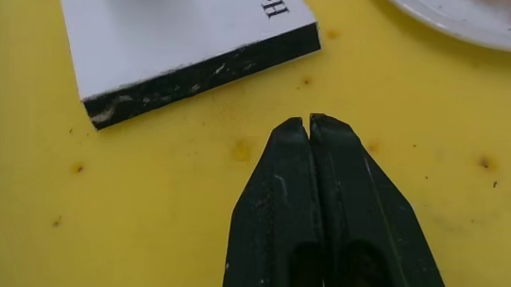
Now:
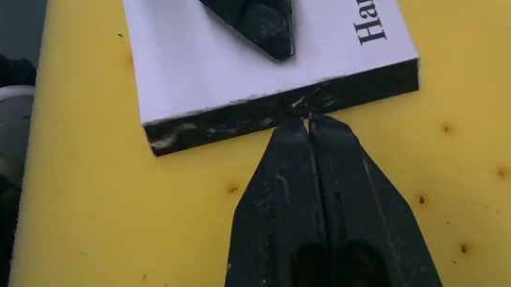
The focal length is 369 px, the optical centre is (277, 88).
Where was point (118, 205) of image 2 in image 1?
[45, 92]
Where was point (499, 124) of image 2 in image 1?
[327, 5]
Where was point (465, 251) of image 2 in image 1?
[304, 82]
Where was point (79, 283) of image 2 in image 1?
[17, 147]
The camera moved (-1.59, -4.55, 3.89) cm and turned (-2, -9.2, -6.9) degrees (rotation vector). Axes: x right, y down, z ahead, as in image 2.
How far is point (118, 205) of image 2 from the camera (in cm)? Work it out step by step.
Match in image 1: (45, 92)
Lens distortion: small
Without the rotation = (45, 92) rotated by (2, 9.2, 6.9) degrees = (122, 57)
Disparity in y = 57 - 205 = -148 px
Pixels from centre = 57 - 88 = -31 px
Depth = (focal length * move down - pixels from centre * move ahead) / disparity = (369 * (-4.55) - (-31) * 3.89) / (-148) = (-1678.95 - (-120.59)) / (-148) = -1558.36 / (-148) = 10.5 cm
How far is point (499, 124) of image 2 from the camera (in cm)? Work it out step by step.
Match in image 1: (327, 5)
Lens distortion: small
Without the rotation = (327, 5) rotated by (2, 9.2, 6.9) degrees = (401, -1)
Disparity in y = -1 - 124 = -125 px
Pixels from centre = -1 - 88 = -89 px
Depth = (focal length * move down - pixels from centre * move ahead) / disparity = (369 * (-4.55) - (-89) * 3.89) / (-125) = (-1678.95 - (-346.21)) / (-125) = -1332.74 / (-125) = 10.7 cm
